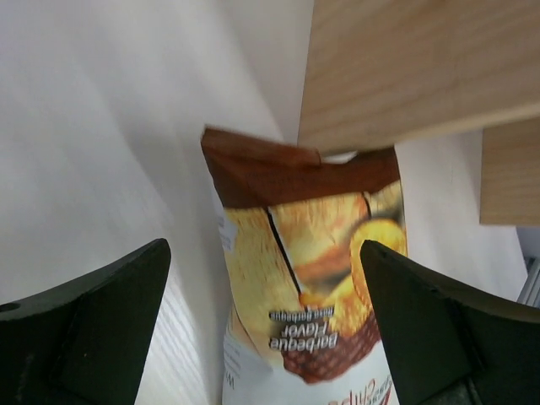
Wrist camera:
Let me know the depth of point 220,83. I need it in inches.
That's 9.7 in.
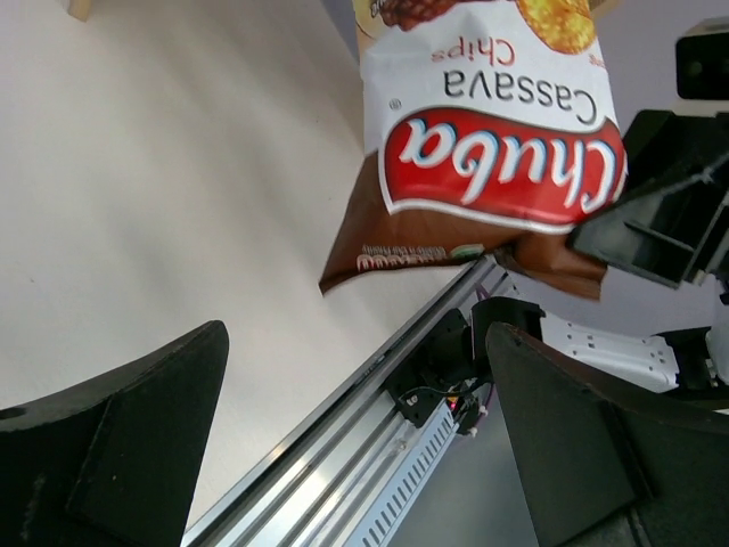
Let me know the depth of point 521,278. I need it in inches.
That's 31.8 in.
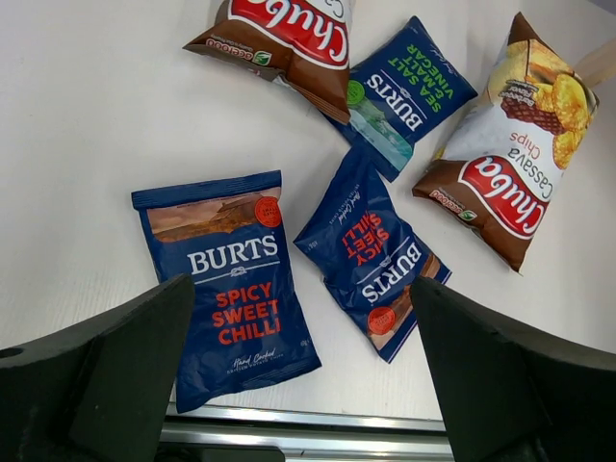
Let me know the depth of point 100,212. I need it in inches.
That's 13.1 in.
